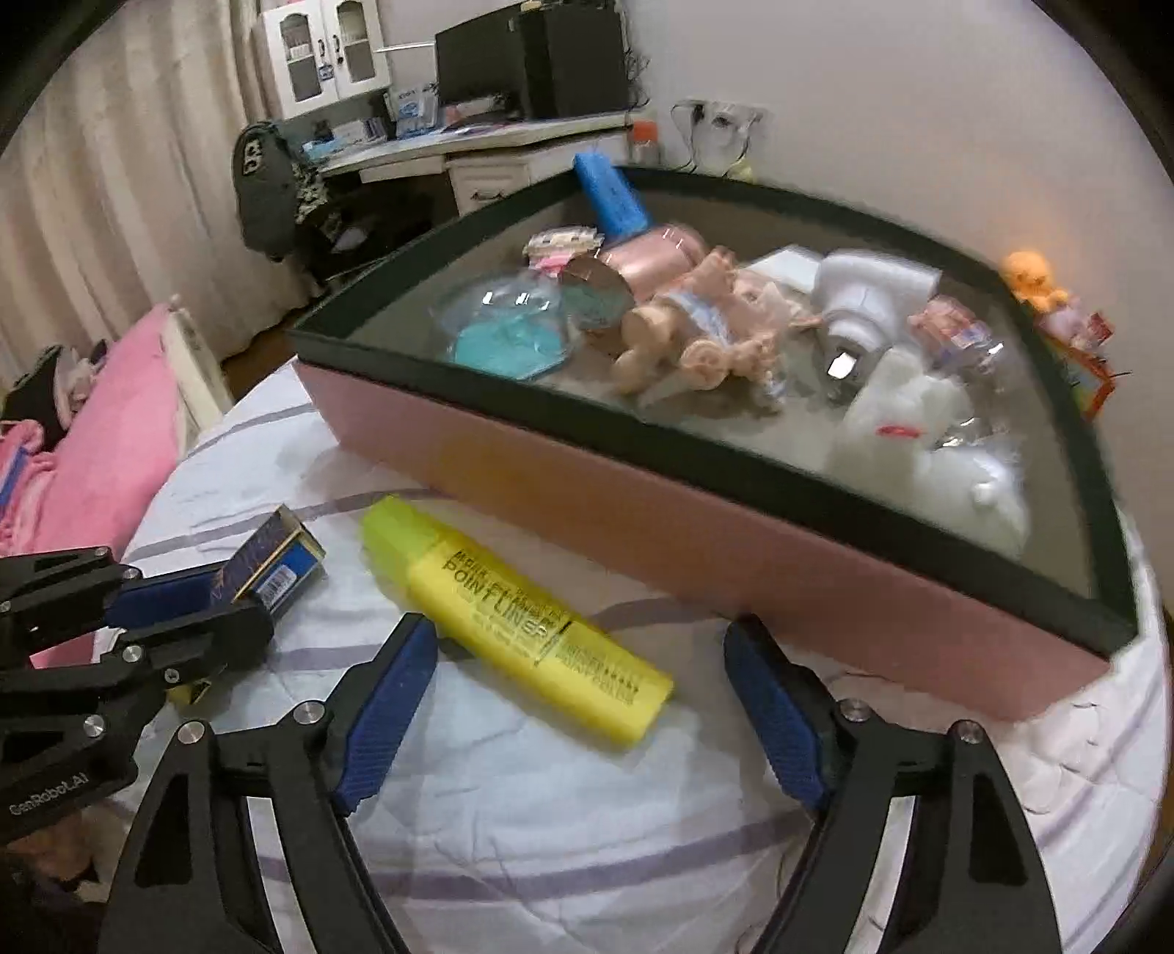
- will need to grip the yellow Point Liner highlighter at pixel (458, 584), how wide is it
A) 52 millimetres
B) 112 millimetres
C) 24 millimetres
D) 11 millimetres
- C)
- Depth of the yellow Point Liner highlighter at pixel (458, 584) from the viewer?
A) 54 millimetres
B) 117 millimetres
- B)
